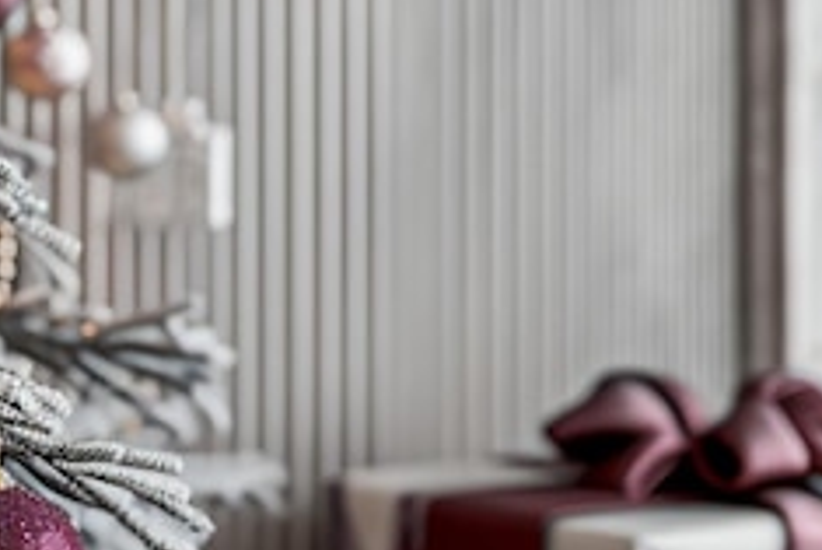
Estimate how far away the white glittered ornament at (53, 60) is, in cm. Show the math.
Edges: (47, 8), (47, 101)
True size ~ 5.3 cm
Size in the image = 101 - 8 = 93 px
Focal length ~ 2610 px
Depth = focal length * true size / size in the image = 2610 * 5.3 / 93 = 148.7 cm
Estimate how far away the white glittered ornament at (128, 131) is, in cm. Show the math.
Edges: (129, 92), (129, 180)
True size ~ 5.2 cm
Size in the image = 180 - 92 = 88 px
Depth = focal length * true size / size in the image = 2610 * 5.2 / 88 = 154.2 cm
